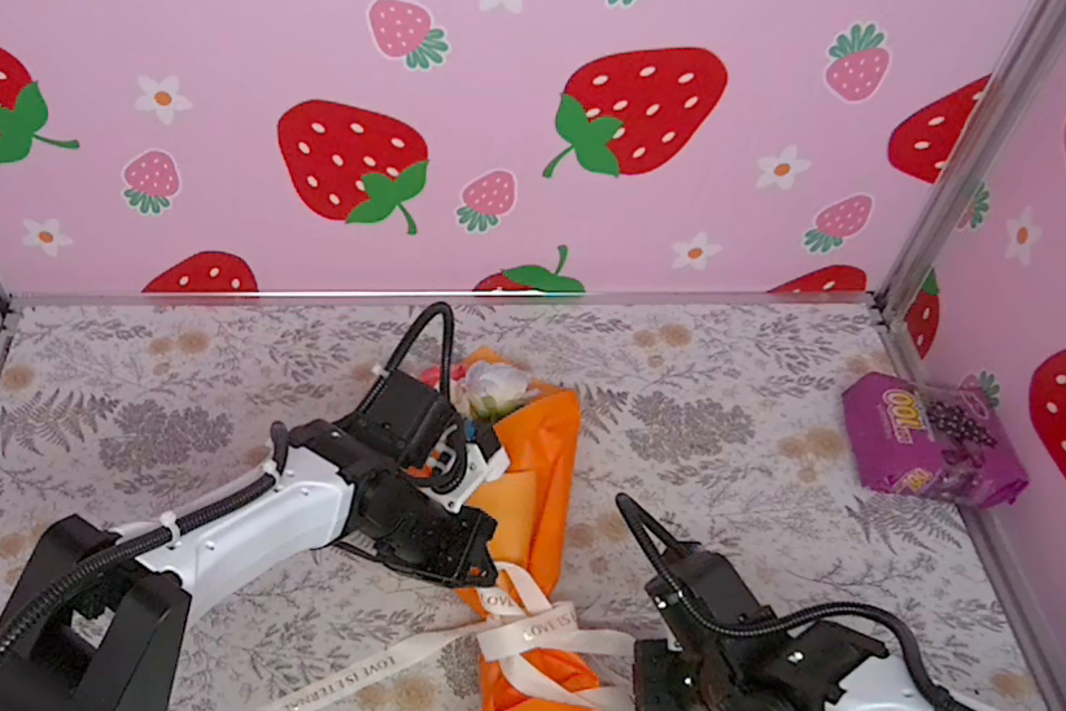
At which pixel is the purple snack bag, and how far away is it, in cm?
(930, 441), 102.1 cm
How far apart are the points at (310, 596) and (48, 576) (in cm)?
48.2
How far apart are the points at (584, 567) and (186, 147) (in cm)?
65.6
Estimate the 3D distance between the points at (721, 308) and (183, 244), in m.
0.706
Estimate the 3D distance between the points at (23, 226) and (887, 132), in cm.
104.1
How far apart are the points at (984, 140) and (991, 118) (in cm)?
2.8
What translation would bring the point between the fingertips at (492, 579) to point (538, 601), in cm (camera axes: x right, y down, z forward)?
4.3, 2.0, -0.2
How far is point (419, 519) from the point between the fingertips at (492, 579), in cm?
13.9
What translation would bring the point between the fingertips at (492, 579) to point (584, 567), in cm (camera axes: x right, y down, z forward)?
10.8, 1.0, 11.1
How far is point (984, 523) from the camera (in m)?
1.075
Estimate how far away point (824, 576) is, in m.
0.987
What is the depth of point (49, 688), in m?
0.496
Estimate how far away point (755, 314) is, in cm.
123.3
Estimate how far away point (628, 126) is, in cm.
109.0
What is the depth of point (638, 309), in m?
1.238
